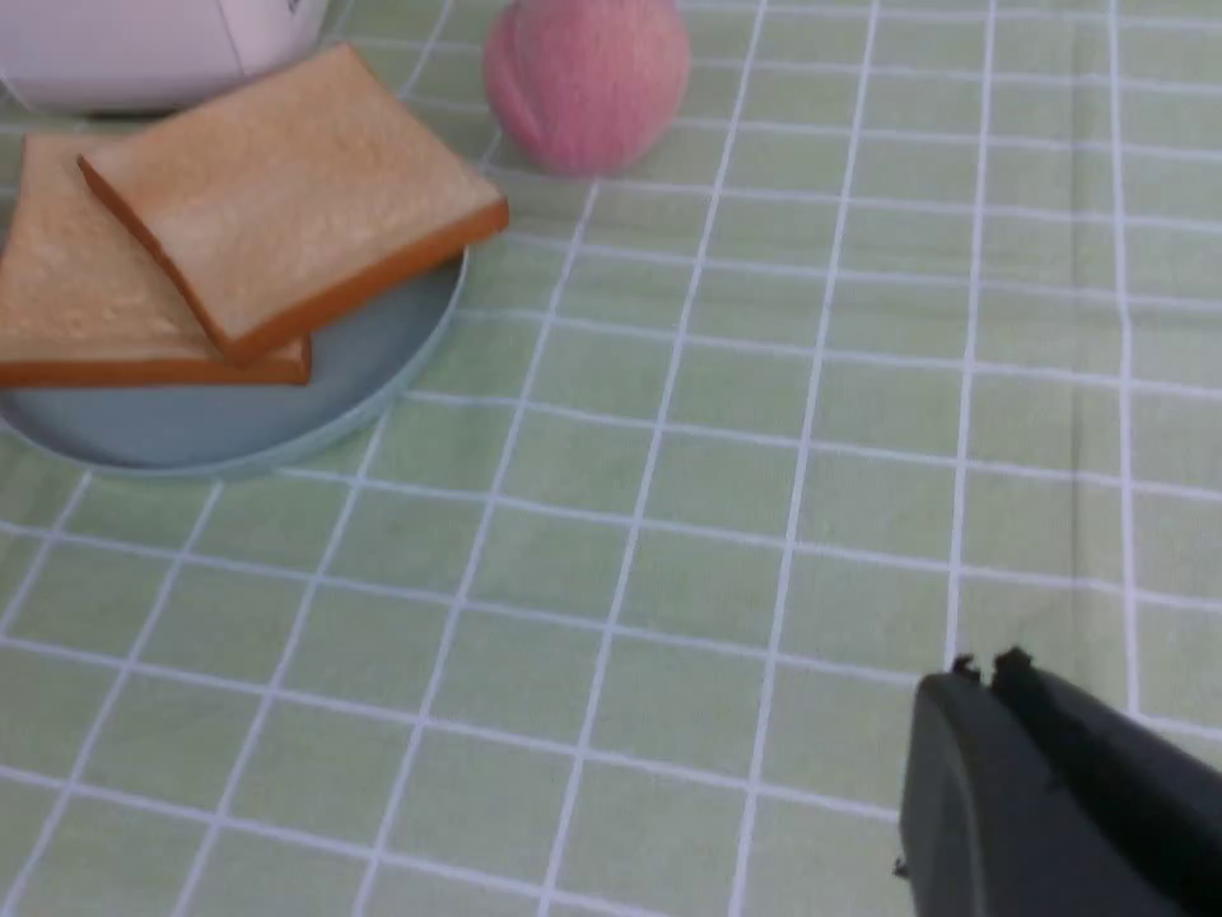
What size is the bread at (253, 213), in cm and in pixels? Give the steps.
Actual size ≈ 11.1 cm
Edges: (158, 262), (425, 128)
Apparent size = √((425 − 158)² + (262 − 128)²) = 299 px
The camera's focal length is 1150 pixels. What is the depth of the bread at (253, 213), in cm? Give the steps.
Distance = focal length × actual size / apparent size = 1150 × 11.1 / 299 = 42.7 cm
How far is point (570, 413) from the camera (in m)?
0.401
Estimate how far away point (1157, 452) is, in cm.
35.8
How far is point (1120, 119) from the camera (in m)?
0.445
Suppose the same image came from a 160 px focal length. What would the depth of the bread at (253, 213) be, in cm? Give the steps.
Distance = focal length × actual size / apparent size = 160 × 11.1 / 299 = 5.9 cm
